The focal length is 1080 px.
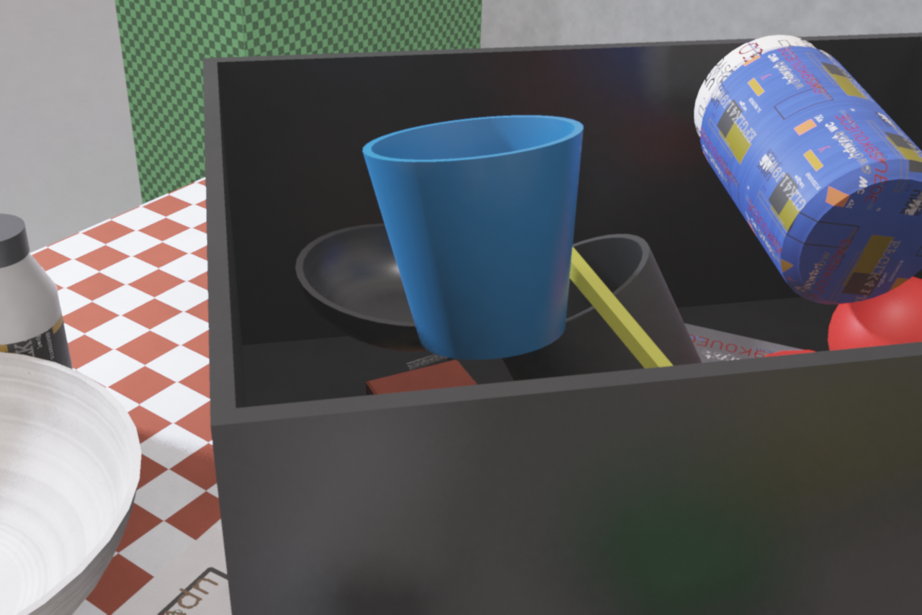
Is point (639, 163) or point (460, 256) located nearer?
point (460, 256)

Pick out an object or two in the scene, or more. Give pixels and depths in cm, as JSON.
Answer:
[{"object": "cup", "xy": [482, 228], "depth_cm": 36.1}]

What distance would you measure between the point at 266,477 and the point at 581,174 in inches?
13.86

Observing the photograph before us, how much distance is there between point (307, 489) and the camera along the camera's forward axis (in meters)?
0.302

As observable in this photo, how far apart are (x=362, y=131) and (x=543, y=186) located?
22.3 cm

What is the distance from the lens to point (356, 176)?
57.6 centimetres

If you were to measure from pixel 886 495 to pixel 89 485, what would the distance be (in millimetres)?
324

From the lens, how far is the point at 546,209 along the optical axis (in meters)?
0.366

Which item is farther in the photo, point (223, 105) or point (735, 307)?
point (735, 307)

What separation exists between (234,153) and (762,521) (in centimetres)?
33.3

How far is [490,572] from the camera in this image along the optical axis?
33.5cm

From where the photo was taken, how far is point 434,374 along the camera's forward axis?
1.808ft

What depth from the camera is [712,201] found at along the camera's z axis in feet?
2.072

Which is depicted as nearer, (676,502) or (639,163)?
(676,502)

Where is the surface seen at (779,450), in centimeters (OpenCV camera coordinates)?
(9.9, 4.4, 33.3)

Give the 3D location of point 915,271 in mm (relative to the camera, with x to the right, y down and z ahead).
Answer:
(208, -17, 491)

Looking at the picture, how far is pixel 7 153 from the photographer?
9.457ft

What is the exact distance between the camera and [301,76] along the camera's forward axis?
0.542m
